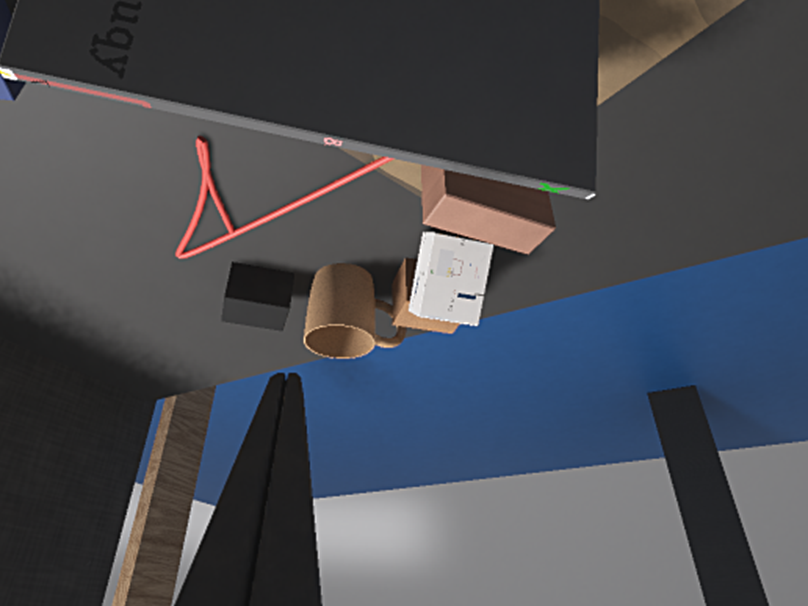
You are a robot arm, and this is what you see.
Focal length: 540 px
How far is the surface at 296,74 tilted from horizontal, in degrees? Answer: approx. 68 deg
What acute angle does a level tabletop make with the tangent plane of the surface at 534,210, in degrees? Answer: approx. 90 deg
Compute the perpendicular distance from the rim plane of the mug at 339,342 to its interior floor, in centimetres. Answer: approx. 7.0 cm
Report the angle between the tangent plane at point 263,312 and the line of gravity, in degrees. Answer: approx. 89 deg
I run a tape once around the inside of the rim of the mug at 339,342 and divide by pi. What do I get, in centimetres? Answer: approx. 6.8 cm
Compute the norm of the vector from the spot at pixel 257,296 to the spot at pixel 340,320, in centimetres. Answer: approx. 9.3 cm
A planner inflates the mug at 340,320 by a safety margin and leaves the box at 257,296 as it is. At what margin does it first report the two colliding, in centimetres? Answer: approx. 1.8 cm
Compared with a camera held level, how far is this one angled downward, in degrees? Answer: approx. 32 deg
